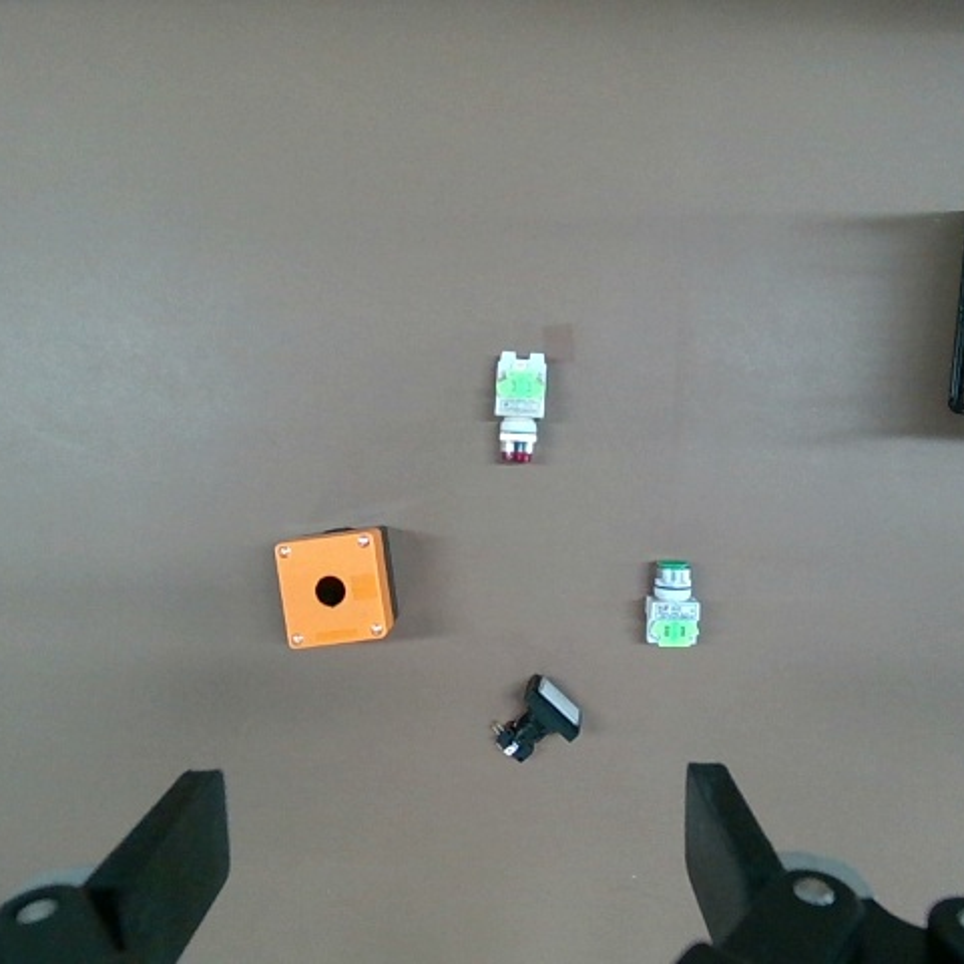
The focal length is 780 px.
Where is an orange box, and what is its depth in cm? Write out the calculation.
Pixel: (332, 573)
Edges: (282, 595), (392, 580)
Size in pixels = √((392 − 282)² + (595 − 580)²) = 111 px
True size ≈ 7.8 cm
Depth = focal length × true size / size in pixels = 780 × 7.8 / 111 = 54.8 cm
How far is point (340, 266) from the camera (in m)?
0.604
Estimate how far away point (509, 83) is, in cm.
59.6
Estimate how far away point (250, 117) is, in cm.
59.8
